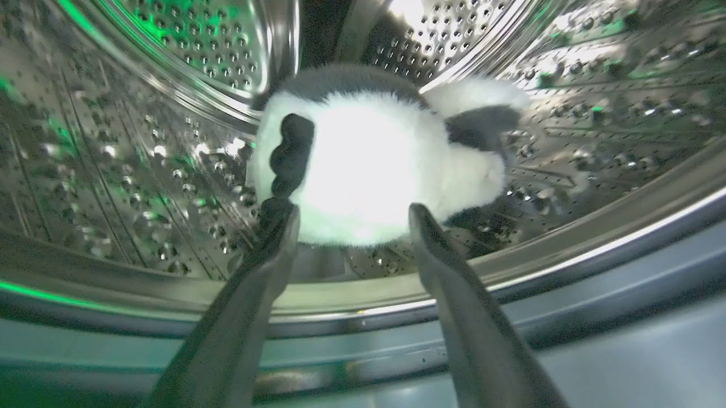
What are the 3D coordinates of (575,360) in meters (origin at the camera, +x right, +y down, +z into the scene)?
(0.091, 0.069, 0.111)

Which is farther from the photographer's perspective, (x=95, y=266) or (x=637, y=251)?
(x=637, y=251)

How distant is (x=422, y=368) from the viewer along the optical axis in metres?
0.121

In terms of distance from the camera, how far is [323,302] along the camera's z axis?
132mm

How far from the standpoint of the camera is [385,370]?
0.389 ft

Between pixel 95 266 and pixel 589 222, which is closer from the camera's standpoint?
pixel 95 266

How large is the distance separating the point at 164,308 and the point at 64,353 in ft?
0.093

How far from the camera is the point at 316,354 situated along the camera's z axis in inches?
4.60

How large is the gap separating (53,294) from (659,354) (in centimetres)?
21.0

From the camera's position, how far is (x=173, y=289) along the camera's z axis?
10.5cm

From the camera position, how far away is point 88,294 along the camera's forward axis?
0.274 feet

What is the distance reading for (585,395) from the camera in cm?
10.4

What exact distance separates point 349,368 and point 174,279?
8.0 centimetres

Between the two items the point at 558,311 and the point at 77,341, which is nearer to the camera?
the point at 77,341

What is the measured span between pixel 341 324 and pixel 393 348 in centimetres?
2.6

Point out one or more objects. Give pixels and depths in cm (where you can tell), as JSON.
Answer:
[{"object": "plush laundry", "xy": [375, 170]}, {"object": "shiny perforated steel drum", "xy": [114, 170]}, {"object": "grey door seal", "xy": [566, 318], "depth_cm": 12.0}]

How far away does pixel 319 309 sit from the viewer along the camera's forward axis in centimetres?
12.9

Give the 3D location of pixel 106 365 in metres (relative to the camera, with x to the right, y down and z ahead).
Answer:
(-0.076, 0.051, 0.080)
